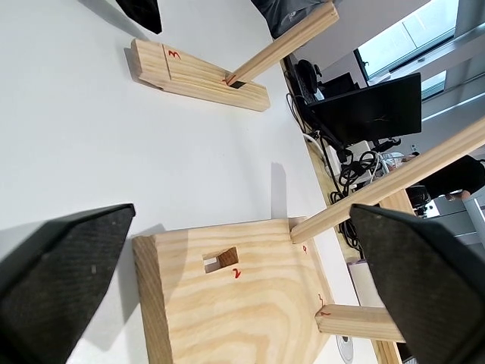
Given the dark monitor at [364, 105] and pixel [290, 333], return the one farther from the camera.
The dark monitor at [364, 105].

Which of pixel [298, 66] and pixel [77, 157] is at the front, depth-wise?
Pixel [77, 157] sits closer.

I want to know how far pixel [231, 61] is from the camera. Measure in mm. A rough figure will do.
It's about 356 millimeters away.

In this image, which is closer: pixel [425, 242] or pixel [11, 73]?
Pixel [425, 242] is in front.

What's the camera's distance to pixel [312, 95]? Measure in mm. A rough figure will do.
That's 744 millimeters.

